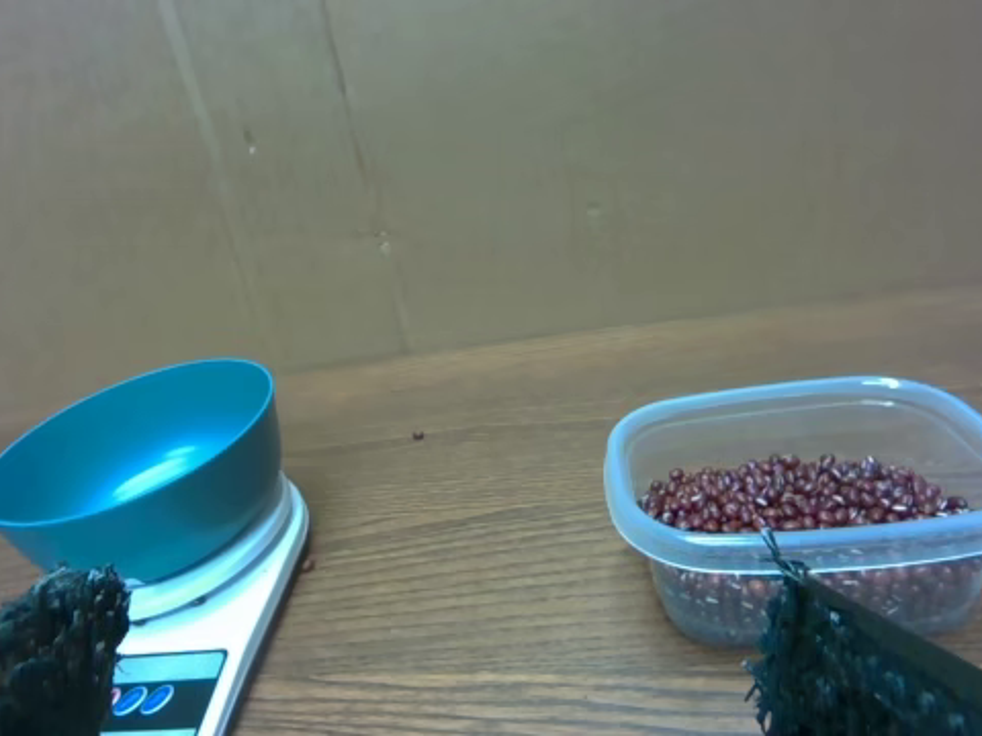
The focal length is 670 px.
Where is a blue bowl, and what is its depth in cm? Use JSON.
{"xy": [150, 514], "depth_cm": 31.8}
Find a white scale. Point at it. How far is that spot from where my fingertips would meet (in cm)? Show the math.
Where the fingertips would meet: at (449, 608), depth ≈ 9.5 cm
White scale: at (203, 612), depth ≈ 34.9 cm
Ahead = object depth − fingertip depth = 34.9 − 9.5 = 25.4 cm
Right of the fingertips ≈ -13.0 cm
Down from the fingertips ≈ 9.6 cm
Distance = √(ahead² + right² + down²) = √(25.4² + (-13.0)² + 9.6²) = 30.1 cm
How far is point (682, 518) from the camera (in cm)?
30.6
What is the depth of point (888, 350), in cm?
48.1
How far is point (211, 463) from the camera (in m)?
0.33
